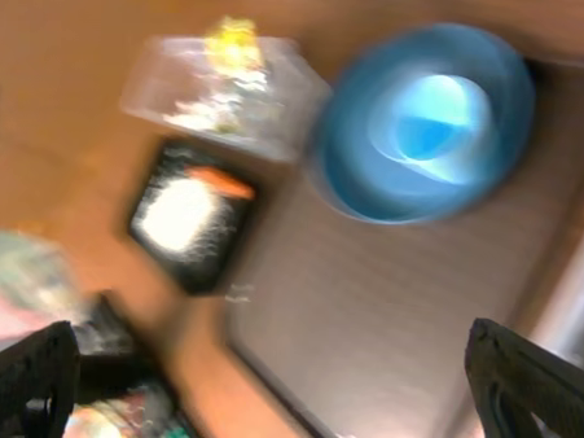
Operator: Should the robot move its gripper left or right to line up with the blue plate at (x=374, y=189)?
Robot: right
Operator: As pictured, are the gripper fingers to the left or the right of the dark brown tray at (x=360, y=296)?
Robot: left
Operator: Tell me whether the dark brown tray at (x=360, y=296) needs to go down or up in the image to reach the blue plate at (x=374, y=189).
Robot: up
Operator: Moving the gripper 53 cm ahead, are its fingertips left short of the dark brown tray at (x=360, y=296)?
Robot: no
